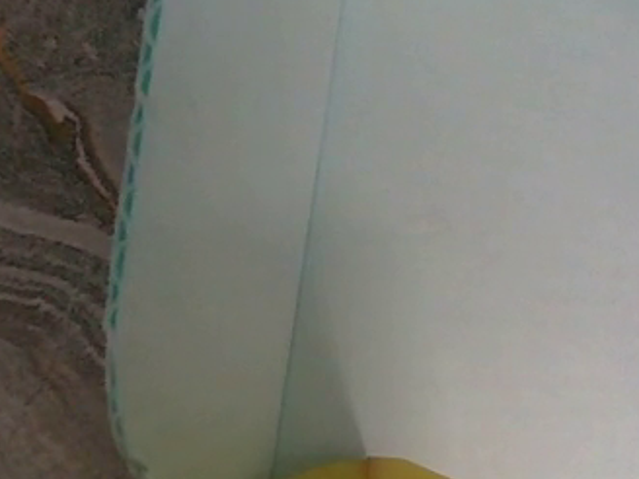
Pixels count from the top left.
Query: What depth would a depth sensor at the camera report for pixel (129, 166)?
A. 5.2 inches
B. 3.1 inches
Result: B
Query: Depth to pixel (394, 166), please.
A. 1.7 inches
B. 2.5 inches
C. 3.6 inches
Result: C
Query: Using depth, how far is pixel (267, 324) from pixel (129, 166)?
A. 1.4 inches
B. 0.9 inches
Result: B
Query: In the actual world, pixel (365, 308) is how far from pixel (246, 452) (inches)?
Result: 0.8 inches
Query: Can you tell how far pixel (215, 178) is from the camera?
A. 3.2 inches
B. 0.8 inches
C. 1.6 inches
Result: A
Query: Can you tell how far pixel (324, 26) is from the camera?
A. 2.1 inches
B. 3.4 inches
Result: B
